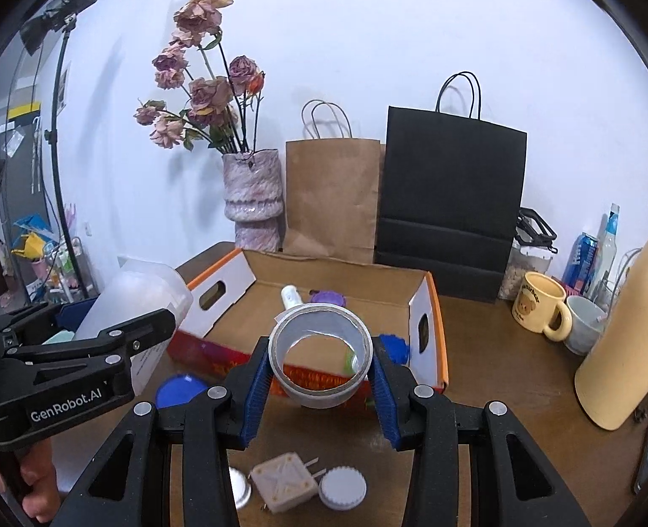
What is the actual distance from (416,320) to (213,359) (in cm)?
27.1

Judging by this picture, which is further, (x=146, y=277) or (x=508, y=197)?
(x=508, y=197)

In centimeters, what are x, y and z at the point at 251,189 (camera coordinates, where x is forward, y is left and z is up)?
(48.9, 14.4, 14.9)

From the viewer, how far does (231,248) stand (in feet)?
2.076

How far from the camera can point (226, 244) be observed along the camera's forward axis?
2.160 ft

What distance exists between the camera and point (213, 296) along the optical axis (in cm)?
36.9

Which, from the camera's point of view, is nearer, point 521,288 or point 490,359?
point 490,359

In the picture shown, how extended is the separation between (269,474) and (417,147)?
467 mm

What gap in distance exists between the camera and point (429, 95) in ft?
1.342

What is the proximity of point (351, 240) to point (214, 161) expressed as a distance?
0.433 m

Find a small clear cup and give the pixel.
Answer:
(320, 356)

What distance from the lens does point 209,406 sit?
6.1cm

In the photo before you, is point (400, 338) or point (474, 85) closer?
point (400, 338)

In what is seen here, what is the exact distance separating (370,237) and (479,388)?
0.338 meters

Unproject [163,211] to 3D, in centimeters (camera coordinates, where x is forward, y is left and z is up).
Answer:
(75.1, 54.8, 18.2)

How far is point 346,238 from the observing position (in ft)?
1.684

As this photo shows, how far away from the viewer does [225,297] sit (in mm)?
388

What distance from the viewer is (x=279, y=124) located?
0.531 meters
